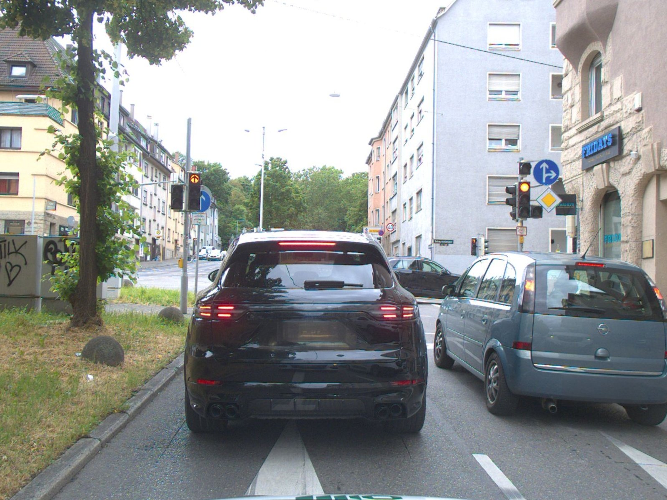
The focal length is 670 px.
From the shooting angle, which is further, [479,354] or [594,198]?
[594,198]

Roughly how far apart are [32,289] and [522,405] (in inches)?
364

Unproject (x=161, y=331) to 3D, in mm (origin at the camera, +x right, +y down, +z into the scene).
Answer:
(-2768, 1254, 10732)

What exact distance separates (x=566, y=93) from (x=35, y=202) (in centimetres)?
3805

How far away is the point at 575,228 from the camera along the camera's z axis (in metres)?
21.1

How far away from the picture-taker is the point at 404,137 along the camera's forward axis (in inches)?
1951

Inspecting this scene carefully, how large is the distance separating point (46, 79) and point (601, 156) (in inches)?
477

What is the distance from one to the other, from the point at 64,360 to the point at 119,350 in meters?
0.64

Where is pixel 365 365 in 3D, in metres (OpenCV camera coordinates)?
(0.23, 0.80, 4.90)

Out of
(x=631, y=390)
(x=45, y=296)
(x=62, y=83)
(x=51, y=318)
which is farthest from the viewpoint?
(x=45, y=296)

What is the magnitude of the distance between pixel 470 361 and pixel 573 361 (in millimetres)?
1590

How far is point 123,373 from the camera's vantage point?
746cm

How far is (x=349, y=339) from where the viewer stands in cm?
487

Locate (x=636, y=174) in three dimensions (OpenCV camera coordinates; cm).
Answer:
(639, -152, 1441)

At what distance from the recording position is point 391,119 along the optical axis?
57.2 m

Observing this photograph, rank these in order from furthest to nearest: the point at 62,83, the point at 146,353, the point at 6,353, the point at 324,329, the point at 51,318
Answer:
the point at 51,318
the point at 62,83
the point at 146,353
the point at 6,353
the point at 324,329

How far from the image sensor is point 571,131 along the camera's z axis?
1785cm

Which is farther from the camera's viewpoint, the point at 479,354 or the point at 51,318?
the point at 51,318

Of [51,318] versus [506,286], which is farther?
[51,318]

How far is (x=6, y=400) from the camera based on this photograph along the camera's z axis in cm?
574

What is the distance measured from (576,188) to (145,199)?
62.9 meters

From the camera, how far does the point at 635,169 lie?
14.5 metres

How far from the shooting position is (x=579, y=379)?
614 cm
